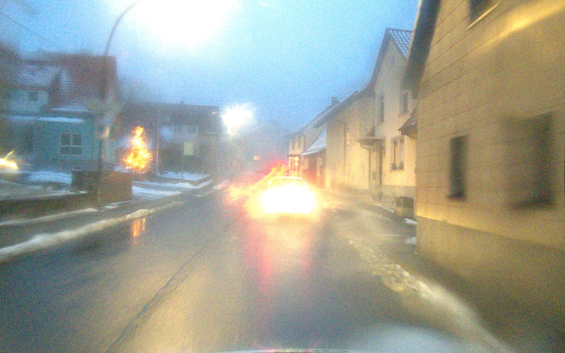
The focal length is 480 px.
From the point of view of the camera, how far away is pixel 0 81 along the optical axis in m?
16.8

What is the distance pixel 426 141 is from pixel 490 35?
2.78m

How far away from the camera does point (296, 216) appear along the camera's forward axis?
15000 mm

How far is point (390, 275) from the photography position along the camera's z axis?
24.0 ft

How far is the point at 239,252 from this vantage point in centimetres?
954

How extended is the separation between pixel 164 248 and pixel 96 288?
3.54 metres

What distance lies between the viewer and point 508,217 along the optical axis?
18.3ft

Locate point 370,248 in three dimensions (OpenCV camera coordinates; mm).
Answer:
(1685, 1452, 9669)

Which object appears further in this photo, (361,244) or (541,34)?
(361,244)

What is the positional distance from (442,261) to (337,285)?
2.13 m

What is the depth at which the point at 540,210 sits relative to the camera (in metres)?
4.90

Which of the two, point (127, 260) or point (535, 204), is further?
point (127, 260)

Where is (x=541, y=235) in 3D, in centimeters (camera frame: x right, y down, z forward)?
(259, 60, 484)

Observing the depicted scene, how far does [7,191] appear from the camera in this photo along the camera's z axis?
13.1 meters

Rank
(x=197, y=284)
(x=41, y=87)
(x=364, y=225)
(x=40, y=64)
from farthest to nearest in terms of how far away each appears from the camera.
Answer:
(x=40, y=64) → (x=41, y=87) → (x=364, y=225) → (x=197, y=284)

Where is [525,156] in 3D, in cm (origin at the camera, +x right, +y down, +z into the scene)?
(264, -18, 527)

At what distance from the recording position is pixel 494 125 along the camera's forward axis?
5932mm

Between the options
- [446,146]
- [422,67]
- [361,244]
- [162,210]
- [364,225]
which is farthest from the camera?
[162,210]

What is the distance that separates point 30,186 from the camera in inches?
647

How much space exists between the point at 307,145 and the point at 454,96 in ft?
163

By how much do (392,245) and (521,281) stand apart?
4629mm

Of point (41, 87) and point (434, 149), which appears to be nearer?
point (434, 149)

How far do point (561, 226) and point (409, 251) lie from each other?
490 cm
